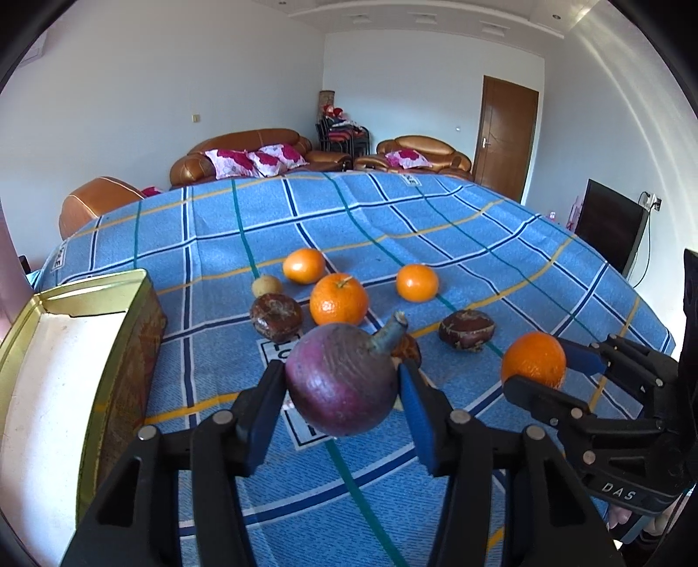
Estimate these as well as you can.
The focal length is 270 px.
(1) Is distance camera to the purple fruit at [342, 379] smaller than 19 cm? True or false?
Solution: true
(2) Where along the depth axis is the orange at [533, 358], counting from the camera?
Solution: About 11.9 cm from the camera.
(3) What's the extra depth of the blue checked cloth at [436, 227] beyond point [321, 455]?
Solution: The blue checked cloth at [436, 227] is farther by 25.3 cm.
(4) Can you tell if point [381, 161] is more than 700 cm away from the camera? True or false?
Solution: false
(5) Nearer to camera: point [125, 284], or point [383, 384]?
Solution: The nearer one is point [383, 384].
